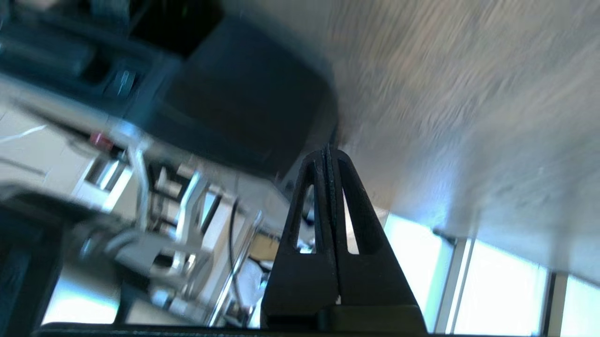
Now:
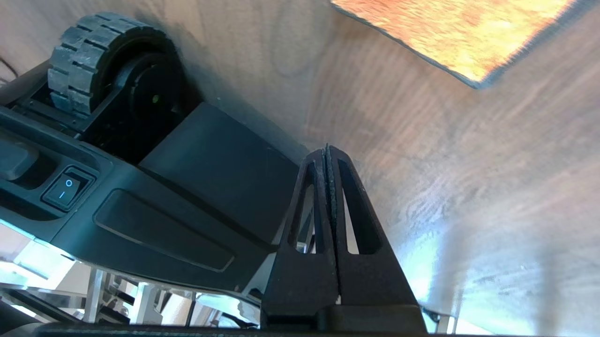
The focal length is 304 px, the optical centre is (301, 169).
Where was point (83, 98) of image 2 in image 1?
[120, 3]
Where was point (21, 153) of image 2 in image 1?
[80, 47]
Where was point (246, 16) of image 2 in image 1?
out of view
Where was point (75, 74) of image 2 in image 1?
out of view
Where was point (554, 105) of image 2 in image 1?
out of view
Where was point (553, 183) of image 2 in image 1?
[579, 60]
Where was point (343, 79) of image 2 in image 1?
out of view
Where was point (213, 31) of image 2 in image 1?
out of view
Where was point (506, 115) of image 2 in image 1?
out of view
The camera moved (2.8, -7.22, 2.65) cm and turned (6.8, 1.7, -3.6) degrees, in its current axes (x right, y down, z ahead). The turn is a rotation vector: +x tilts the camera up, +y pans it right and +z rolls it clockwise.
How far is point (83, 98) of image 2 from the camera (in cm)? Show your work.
Same point in image 1: (120, 3)
Lens distortion: small
With the camera's turn undone = (120, 3) rotated by (-6.8, -1.7, 3.6) degrees = (128, 34)
Shift in y = 34 - 98 = -64 px
Pixels from centre = 34 - 169 = -135 px
Depth = (focal length × move down - pixels from centre × move ahead) / shift = (304 × (-7.22) - (-135) × 2.65) / (-64) = (-2194.88 - (-357.75)) / (-64) = -1837.13 / (-64) = 28.7 cm
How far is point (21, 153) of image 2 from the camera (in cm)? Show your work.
Same point in image 1: (80, 47)
Lens distortion: small
With the camera's turn undone = (80, 47) rotated by (-6.8, -1.7, 3.6) degrees = (83, 72)
Shift in y = 72 - 153 = -81 px
Pixels from centre = 72 - 169 = -97 px
Depth = (focal length × move down - pixels from centre × move ahead) / shift = (304 × (-7.22) - (-97) × 2.65) / (-81) = (-2194.88 - (-257.05)) / (-81) = -1937.83 / (-81) = 23.9 cm
